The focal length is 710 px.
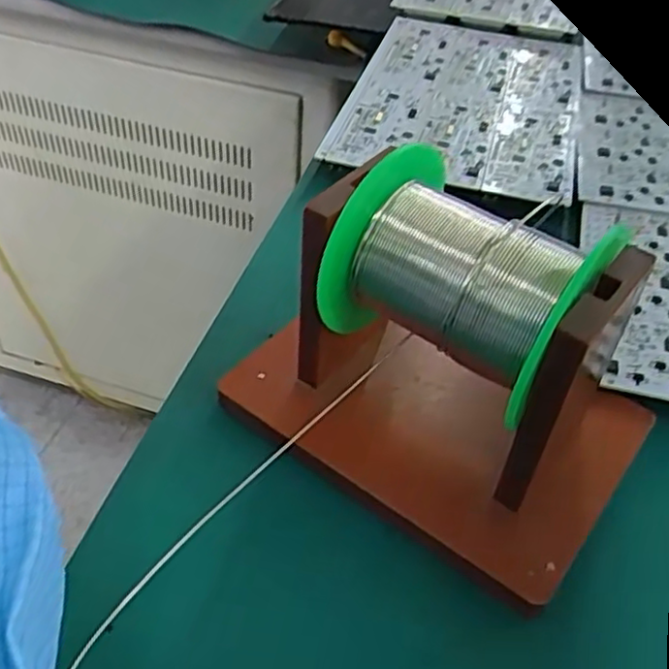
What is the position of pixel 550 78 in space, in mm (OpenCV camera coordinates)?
(137, -163, 454)

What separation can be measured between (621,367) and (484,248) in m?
0.101

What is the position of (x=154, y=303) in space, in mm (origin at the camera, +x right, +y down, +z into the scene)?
(-237, -40, 938)

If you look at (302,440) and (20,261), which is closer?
(302,440)

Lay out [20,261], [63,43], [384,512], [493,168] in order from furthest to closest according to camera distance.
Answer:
[20,261]
[63,43]
[493,168]
[384,512]

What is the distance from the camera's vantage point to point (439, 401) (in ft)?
0.906

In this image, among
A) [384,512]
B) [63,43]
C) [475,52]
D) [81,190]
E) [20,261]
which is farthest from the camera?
[20,261]

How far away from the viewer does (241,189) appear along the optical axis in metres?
0.756

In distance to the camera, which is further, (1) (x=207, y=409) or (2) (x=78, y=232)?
(2) (x=78, y=232)

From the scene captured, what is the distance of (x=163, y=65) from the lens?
26.64 inches

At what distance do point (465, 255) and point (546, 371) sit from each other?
0.141 feet

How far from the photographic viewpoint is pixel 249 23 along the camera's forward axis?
574mm

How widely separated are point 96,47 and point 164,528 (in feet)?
1.935

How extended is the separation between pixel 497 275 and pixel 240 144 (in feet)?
1.811

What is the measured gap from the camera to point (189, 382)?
0.280 meters

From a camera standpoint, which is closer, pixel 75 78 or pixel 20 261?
pixel 75 78

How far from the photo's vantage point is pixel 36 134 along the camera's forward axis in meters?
0.805

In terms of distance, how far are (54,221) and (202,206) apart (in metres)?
0.224

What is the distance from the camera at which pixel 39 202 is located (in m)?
0.874

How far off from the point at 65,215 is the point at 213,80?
0.310m

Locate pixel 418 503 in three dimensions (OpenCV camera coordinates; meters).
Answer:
(0.031, 0.063, 0.265)

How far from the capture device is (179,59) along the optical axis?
66.1 centimetres

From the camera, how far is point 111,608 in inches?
8.55
